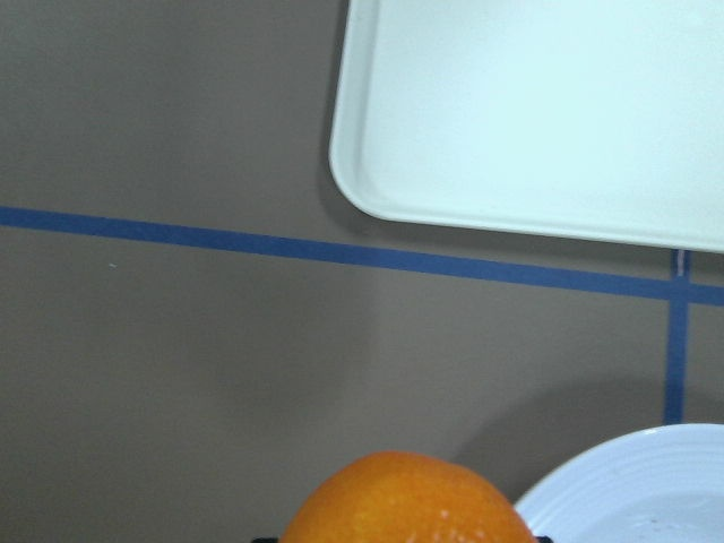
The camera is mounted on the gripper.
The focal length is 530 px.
Q1. Let me know the depth of pixel (386, 373). I need it in m.
A1. 0.264

Q2. What's the distance to pixel (303, 378) from the camera position? I need it in m.
A2. 0.264

Q3. Depth to pixel (696, 258), please. I need it in m.
A3. 0.272

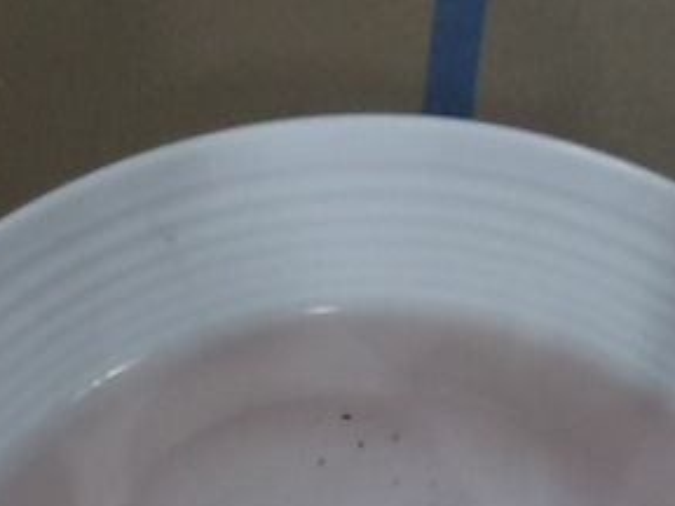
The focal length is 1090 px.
Q4. Let me know the depth of pixel (397, 76). I need it in m.
A4. 0.208

Q5. What's the distance to pixel (282, 277) from the camera position? I need it in m.
A5. 0.171

Q6. Depth to pixel (256, 52), please. I need it in m.
A6. 0.208

